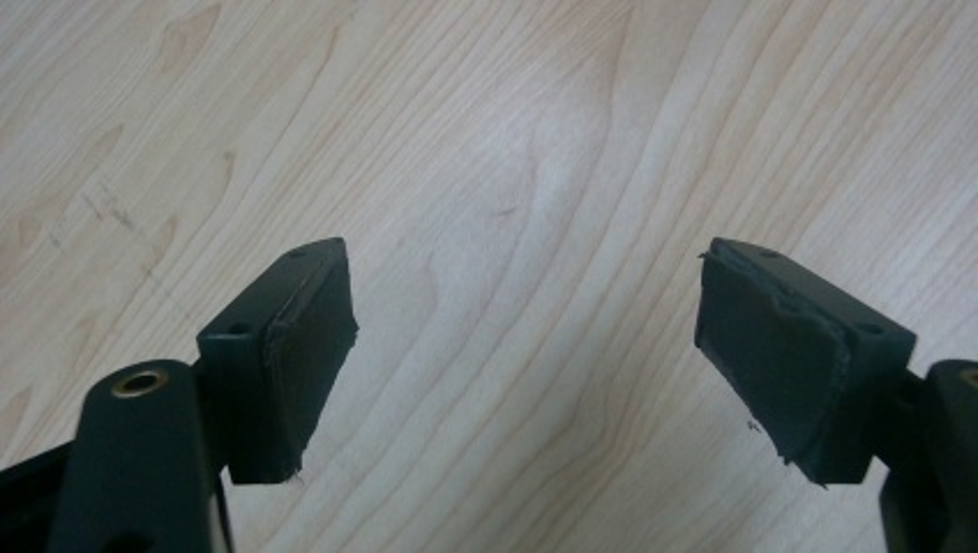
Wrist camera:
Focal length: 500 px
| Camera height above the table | 15 centimeters. |
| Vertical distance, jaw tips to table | 4 centimeters. |
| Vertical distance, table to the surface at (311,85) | 0 centimeters. |
